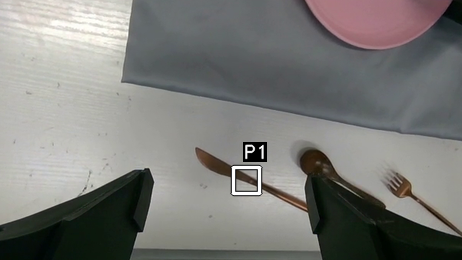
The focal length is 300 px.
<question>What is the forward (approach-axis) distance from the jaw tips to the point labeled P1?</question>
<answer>approx. 10.8 centimeters</answer>
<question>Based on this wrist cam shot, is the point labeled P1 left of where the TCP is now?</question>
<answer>nope</answer>
